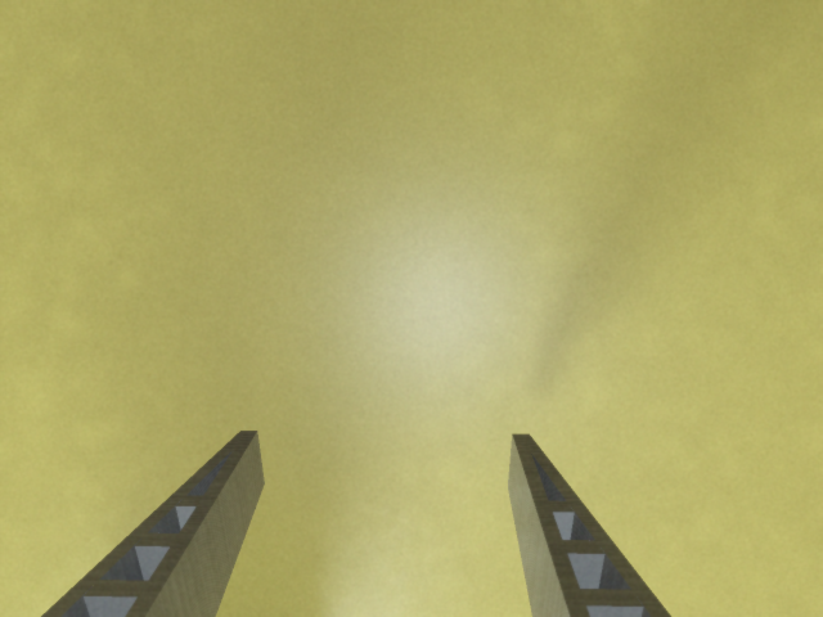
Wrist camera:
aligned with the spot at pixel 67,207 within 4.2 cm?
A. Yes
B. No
B. No
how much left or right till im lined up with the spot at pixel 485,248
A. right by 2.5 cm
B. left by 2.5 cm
A. right by 2.5 cm
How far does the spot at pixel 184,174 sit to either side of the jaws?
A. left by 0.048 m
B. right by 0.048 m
A. left by 0.048 m
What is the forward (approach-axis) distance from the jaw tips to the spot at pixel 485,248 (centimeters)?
1.3 cm.
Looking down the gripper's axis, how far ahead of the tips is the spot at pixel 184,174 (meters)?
0.013 m.
